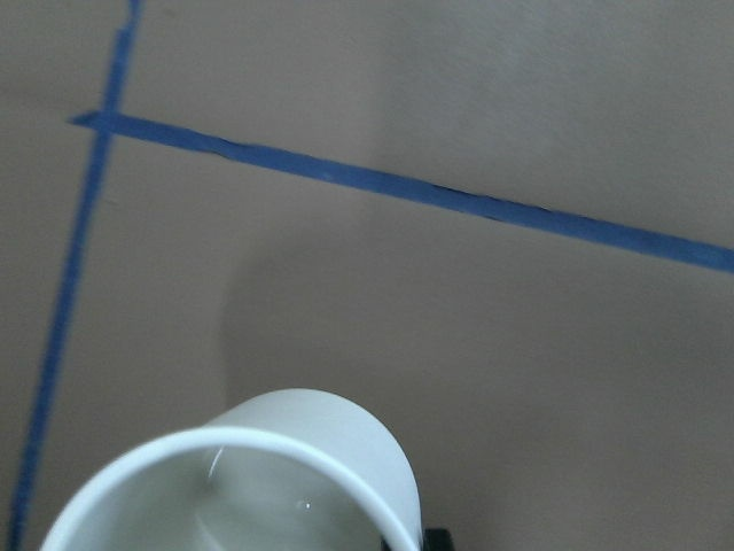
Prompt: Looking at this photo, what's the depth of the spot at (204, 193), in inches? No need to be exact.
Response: Close to 10 inches.

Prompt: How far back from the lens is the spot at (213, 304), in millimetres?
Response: About 258 millimetres from the camera.

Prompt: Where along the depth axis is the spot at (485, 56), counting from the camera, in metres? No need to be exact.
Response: 0.24 metres.

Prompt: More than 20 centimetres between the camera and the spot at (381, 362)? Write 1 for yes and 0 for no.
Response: 1

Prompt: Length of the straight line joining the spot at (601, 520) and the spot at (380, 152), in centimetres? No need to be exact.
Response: Looks like 19 centimetres.

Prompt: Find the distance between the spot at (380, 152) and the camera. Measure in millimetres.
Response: I'd estimate 250 millimetres.

